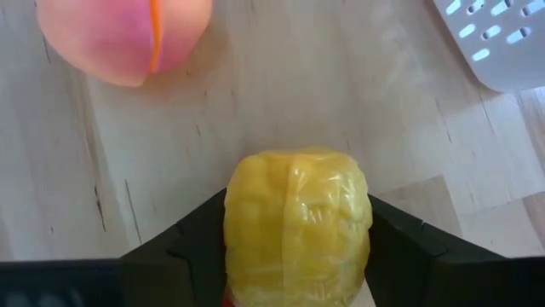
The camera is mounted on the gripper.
As seen in the photo, which lies farther from the camera: pixel 143,152 or the yellow pepper at 297,217? Use a full sentence.
Of the two, pixel 143,152 and the yellow pepper at 297,217, the farther is pixel 143,152.
Which one is deeper in the image, pixel 231,198 or pixel 71,249? Use a full sentence.
Ranking pixel 71,249 and pixel 231,198 by depth, the farther comes out as pixel 71,249.
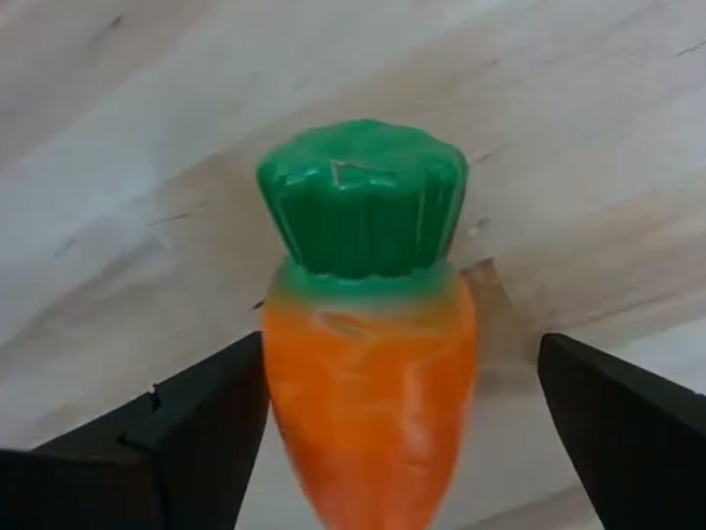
As seen in the photo, which lies farther from the camera: pixel 419,396 or pixel 534,217? Use a full sentence.
Of the two, pixel 419,396 and pixel 534,217, the farther is pixel 534,217.
Which one is deeper in the image, pixel 293,317 or pixel 696,404? Use a full sentence.
Ranking pixel 696,404 and pixel 293,317 by depth, the farther comes out as pixel 293,317.
